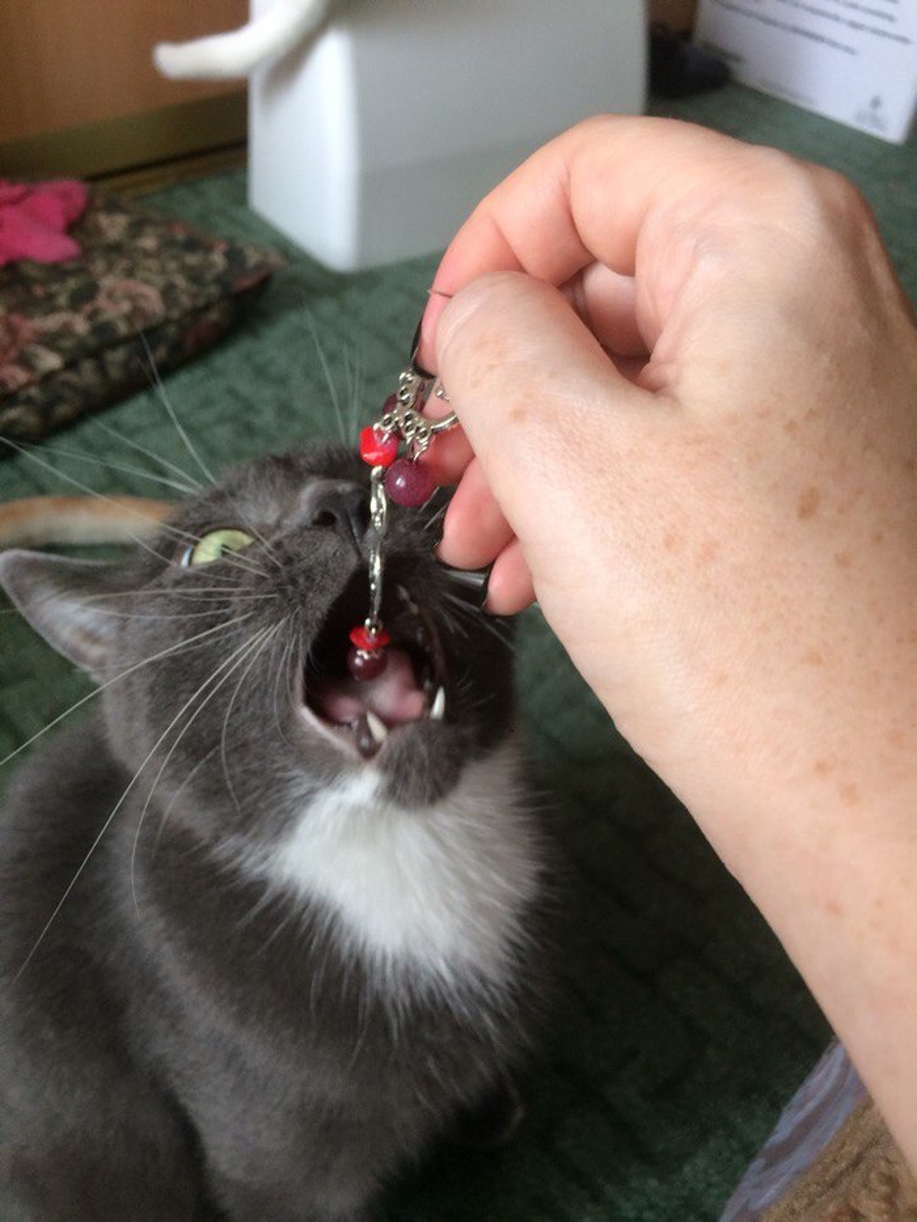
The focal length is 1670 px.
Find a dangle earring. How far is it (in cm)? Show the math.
Location: (394, 489)
Opposite edges: (360, 677), (415, 337)
Apparent size = √((415 − 360)² + (677 − 337)²) = 344 px
True size ≈ 5.8 cm
Distance = focal length × true size ÷ apparent size = 1670 × 5.8 ÷ 344 = 28.2 cm
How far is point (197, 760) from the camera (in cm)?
30.3
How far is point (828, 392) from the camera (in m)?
0.233
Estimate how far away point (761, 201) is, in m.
0.245
